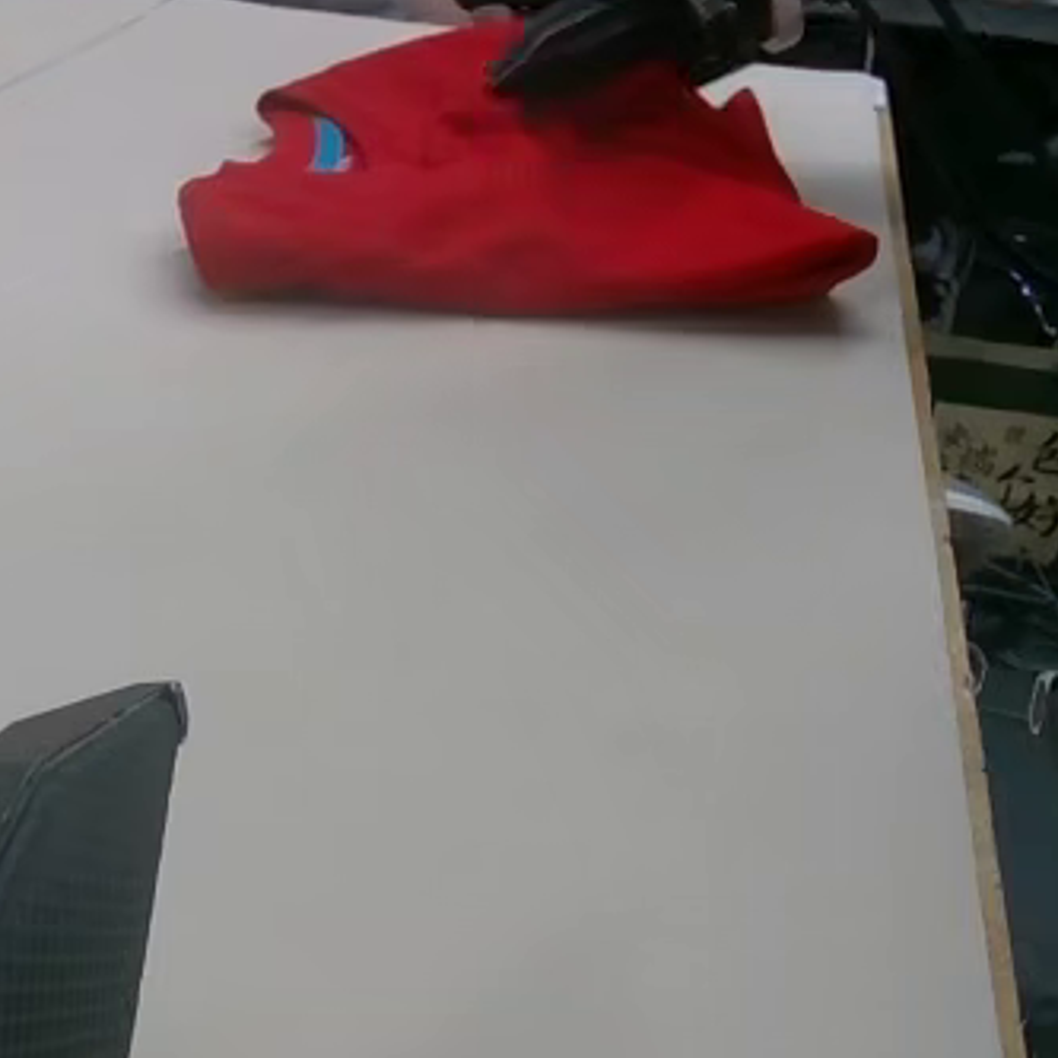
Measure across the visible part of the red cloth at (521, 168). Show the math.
Real size ≈ 20.1 cm
Edge pixels: (223, 168), (779, 168)
Apparent size = 779 - 223 = 556 px
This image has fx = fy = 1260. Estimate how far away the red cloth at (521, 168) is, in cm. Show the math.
Depth = focal length × real size / apparent size = 1260 × 20.1 / 556 = 45.6 cm
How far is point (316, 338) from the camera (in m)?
0.378
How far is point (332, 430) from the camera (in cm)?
33.3
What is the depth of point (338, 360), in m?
0.367
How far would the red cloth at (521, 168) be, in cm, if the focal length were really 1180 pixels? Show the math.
Depth = focal length × real size / apparent size = 1180 × 20.1 / 556 = 42.7 cm
